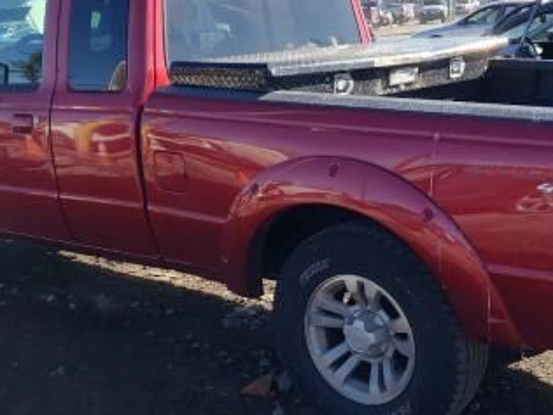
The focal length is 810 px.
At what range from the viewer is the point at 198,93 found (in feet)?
11.7

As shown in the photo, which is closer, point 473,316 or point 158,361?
point 473,316

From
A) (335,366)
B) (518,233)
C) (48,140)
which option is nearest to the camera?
(518,233)

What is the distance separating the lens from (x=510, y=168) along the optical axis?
2.63 metres

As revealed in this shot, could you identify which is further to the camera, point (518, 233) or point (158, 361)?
point (158, 361)

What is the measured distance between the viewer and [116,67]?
385cm

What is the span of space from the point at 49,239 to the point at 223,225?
1394mm

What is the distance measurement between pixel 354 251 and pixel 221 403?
1.11 meters

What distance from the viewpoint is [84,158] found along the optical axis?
4.02m

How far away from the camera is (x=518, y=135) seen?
2.62 m

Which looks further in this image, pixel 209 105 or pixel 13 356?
pixel 13 356

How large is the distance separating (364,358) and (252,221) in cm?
74

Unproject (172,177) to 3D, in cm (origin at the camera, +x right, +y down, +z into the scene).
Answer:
(-47, -13, 369)

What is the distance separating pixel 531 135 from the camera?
2595 millimetres

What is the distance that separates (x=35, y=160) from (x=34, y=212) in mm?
328

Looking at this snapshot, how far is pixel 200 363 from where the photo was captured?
415 cm

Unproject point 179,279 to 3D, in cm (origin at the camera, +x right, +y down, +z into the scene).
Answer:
(-64, 48, 540)

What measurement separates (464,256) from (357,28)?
2425 millimetres

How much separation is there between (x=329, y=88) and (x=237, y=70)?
440 millimetres

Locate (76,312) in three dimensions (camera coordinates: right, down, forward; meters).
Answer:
(-1.22, 0.64, 4.98)

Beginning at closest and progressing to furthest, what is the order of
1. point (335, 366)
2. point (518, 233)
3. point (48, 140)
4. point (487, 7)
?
point (518, 233) → point (335, 366) → point (48, 140) → point (487, 7)

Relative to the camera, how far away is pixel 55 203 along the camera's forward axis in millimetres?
4282

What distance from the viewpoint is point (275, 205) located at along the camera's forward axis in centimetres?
331
